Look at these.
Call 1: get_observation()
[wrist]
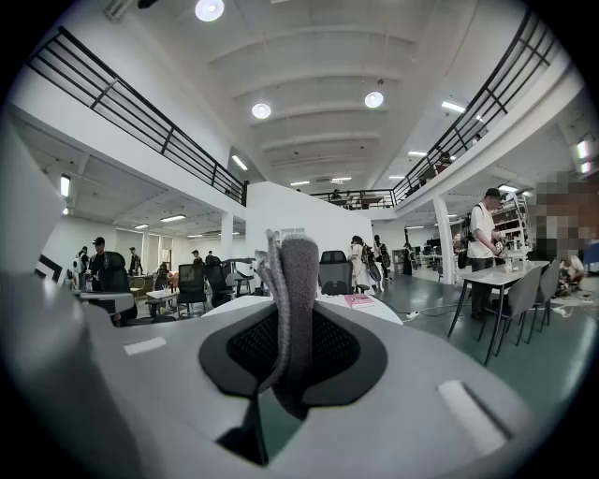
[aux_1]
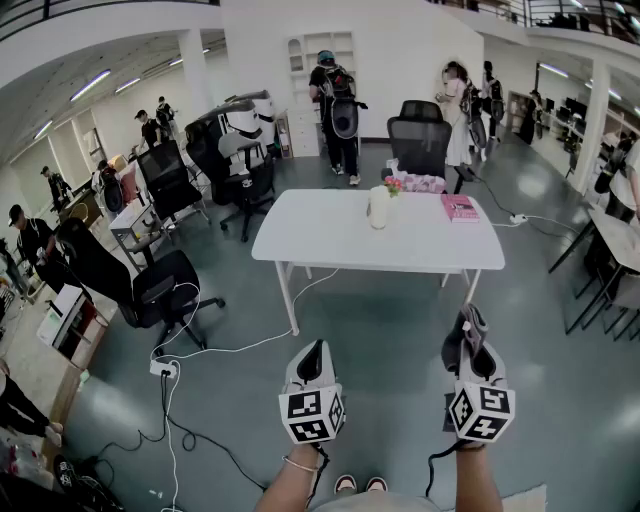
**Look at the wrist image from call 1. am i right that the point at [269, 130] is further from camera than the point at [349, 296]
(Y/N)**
Y

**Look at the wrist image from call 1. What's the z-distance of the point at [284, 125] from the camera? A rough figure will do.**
The point at [284, 125] appears at a camera distance of 5.2 metres.

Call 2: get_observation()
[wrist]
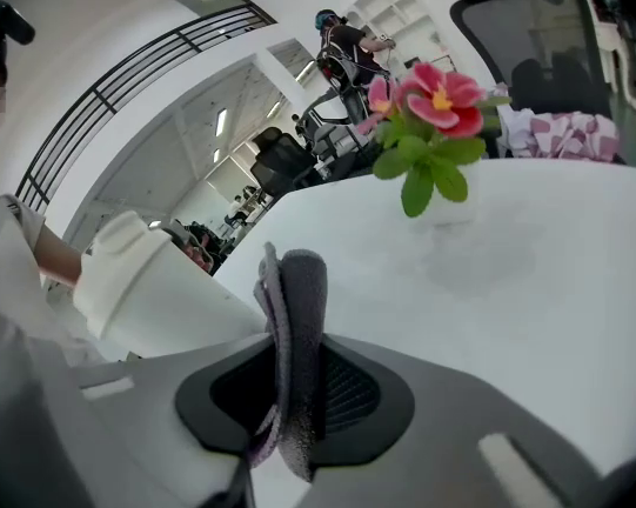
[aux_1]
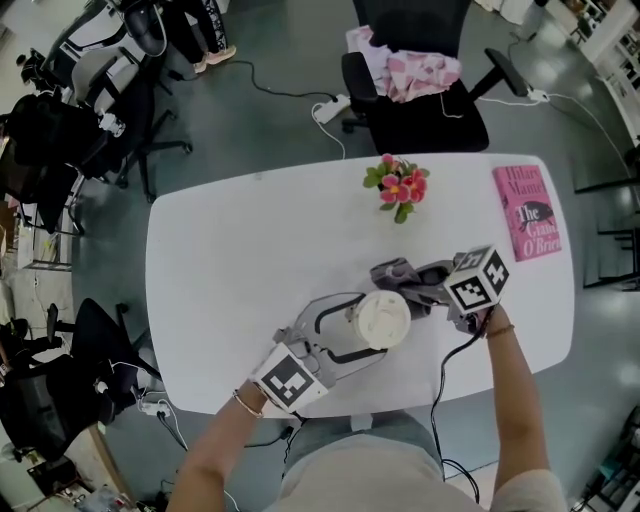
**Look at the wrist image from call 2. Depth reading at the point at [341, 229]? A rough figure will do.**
The z-distance from the camera to the point at [341, 229] is 0.3 metres.

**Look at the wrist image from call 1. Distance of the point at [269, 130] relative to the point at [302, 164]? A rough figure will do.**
distance from the point at [302, 164] to the point at [269, 130] is roughly 2.7 metres

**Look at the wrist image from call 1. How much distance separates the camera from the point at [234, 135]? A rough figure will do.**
Along the camera's viewing axis, the point at [234, 135] is 4.2 metres out.

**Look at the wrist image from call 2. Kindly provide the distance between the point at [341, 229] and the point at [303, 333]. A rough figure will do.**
The straight-line distance between the point at [341, 229] and the point at [303, 333] is 0.2 metres.

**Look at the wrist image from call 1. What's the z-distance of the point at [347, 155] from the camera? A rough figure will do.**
Along the camera's viewing axis, the point at [347, 155] is 6.8 metres out.

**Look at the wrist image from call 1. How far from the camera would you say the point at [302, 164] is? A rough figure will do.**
The point at [302, 164] appears at a camera distance of 7.5 metres.

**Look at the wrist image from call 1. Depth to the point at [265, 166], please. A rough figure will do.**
The camera is separated from the point at [265, 166] by 6.8 metres.

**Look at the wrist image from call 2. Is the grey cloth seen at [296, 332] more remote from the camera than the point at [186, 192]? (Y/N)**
N

